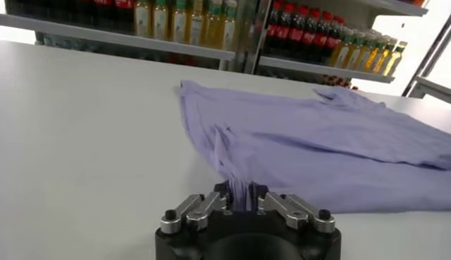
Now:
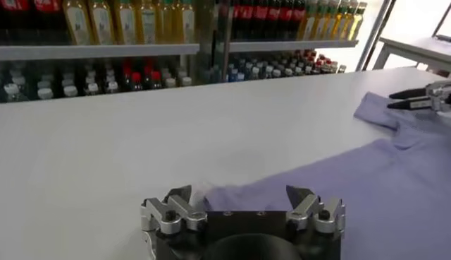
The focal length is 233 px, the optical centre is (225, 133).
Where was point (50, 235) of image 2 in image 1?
[84, 109]
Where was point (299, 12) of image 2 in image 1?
[334, 40]
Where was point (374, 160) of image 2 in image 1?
[330, 138]
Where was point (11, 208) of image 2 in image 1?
[68, 94]
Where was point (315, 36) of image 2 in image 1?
[347, 65]
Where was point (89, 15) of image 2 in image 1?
[151, 14]
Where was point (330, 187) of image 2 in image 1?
[279, 140]
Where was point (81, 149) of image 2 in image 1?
[115, 81]
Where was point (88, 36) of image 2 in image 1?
[147, 30]
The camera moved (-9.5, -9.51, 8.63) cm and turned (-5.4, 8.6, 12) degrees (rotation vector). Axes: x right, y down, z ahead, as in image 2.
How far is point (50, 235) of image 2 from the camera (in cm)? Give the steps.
Match in image 1: (84, 109)
Lens distortion: small
With the camera's turn undone = (84, 109) rotated by (5.4, -8.6, -12) degrees = (25, 120)
Shift in y = 120 - 235 = -115 px
Pixels from centre = 120 - 133 = -13 px
Depth = (focal length · move down - pixels from centre · move ahead) / shift = (233 · (-9.51) - (-13) · 8.63) / (-115) = (-2215.83 - (-112.19)) / (-115) = -2103.64 / (-115) = 18.3 cm
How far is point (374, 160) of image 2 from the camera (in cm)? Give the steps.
Match in image 1: (330, 138)
Lens distortion: small
With the camera's turn undone = (330, 138) rotated by (5.4, -8.6, -12) degrees = (288, 99)
Shift in x = 288 - 374 = -86 px
Pixels from centre = 288 - 225 = 63 px
Depth = (focal length · move right - pixels from centre · move ahead) / shift = (233 · (-9.5) - 63 · 8.63) / (-86) = (-2213.5 - 543.69) / (-86) = -2757.19 / (-86) = 32.1 cm
